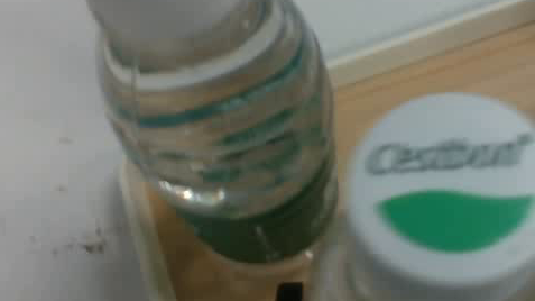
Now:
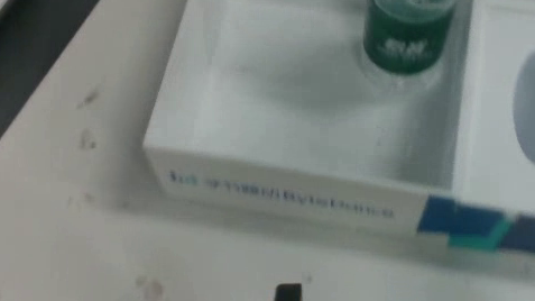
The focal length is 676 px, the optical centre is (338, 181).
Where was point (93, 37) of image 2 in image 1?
out of view
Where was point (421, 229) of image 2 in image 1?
out of view
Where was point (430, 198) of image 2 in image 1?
out of view
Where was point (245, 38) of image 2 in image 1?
out of view
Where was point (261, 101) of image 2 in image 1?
out of view
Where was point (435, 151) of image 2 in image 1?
out of view
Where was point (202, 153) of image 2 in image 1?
out of view
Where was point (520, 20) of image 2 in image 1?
out of view
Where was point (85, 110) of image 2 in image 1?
out of view
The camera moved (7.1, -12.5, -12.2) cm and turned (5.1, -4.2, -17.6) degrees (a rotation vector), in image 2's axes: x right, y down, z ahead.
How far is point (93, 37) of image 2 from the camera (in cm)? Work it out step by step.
In image 1: out of view, so can't triangulate
Depth by eye ≈ 52.2 cm
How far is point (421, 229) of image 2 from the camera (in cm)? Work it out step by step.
In image 1: out of view, so can't triangulate
Depth by eye ≈ 44.9 cm
